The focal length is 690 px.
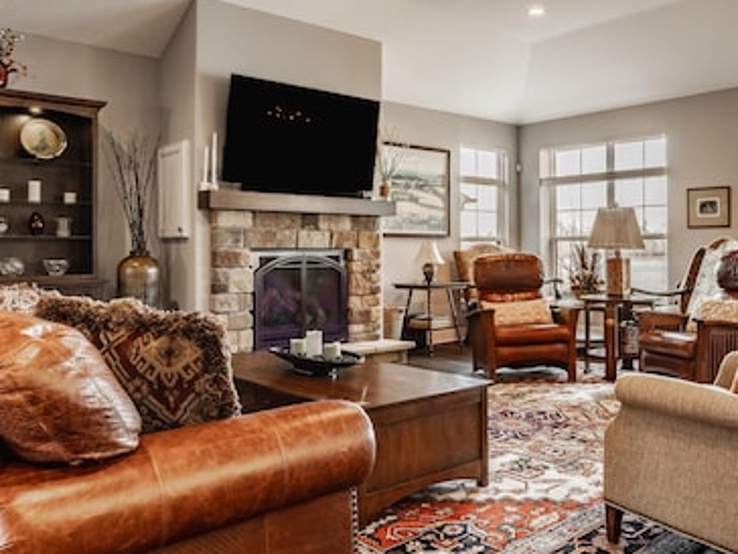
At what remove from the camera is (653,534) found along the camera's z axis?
2.44m

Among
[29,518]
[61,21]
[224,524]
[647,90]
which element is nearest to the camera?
[29,518]

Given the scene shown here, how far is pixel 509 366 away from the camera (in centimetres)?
525

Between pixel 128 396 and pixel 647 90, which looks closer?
pixel 128 396

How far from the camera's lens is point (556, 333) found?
17.2ft

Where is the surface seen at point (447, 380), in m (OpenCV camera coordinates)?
(0.36, 0.47, 3.13)

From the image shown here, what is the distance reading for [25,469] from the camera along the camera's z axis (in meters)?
1.43

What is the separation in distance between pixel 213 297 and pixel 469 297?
7.26 ft

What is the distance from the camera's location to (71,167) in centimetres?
549

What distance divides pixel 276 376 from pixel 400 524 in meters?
0.92

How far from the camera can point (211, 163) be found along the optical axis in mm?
5374

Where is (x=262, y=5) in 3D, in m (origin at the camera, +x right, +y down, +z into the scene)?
(-0.80, -2.09, 5.42)

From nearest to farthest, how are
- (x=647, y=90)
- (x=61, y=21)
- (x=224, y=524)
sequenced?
(x=224, y=524)
(x=61, y=21)
(x=647, y=90)

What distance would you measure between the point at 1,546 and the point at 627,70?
22.0 ft

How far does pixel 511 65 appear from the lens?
7.16 meters

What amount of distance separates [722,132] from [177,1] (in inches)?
199

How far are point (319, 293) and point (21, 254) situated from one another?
218 centimetres

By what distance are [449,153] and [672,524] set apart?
608 centimetres

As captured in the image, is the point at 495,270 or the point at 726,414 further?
the point at 495,270

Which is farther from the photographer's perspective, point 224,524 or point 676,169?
point 676,169

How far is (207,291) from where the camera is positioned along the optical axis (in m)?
5.33

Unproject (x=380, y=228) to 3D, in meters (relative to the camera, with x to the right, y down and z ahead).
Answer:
(0.12, -0.44, 6.27)

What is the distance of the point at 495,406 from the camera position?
4510 mm
